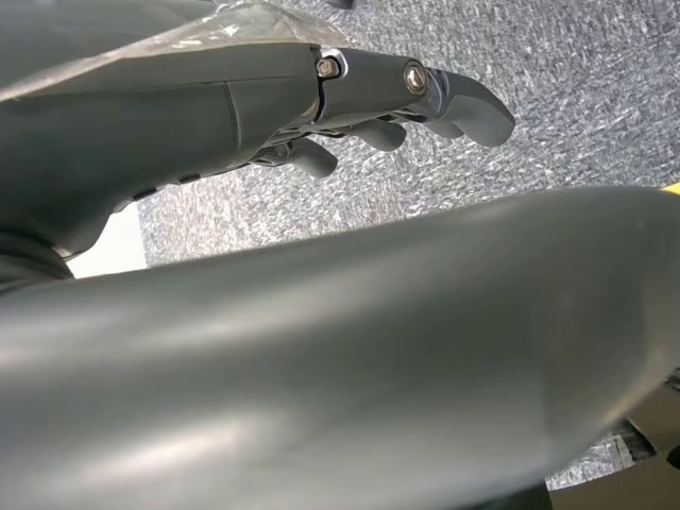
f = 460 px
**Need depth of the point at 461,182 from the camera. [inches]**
27.9 in

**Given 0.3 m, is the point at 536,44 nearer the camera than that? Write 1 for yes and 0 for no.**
0

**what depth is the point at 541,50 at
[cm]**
61.6 cm

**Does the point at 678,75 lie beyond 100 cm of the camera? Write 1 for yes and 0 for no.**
0

